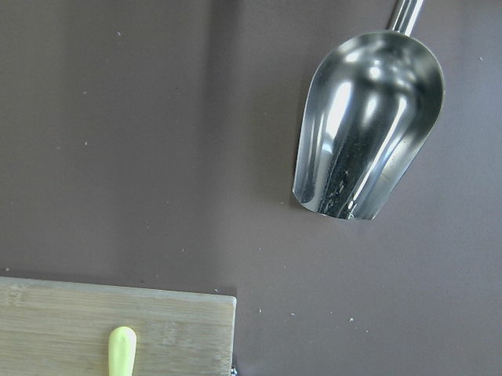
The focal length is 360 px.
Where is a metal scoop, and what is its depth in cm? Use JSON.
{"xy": [369, 126], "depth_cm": 28.0}
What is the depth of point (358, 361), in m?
0.32
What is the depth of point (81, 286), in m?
0.31
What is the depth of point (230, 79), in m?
0.30
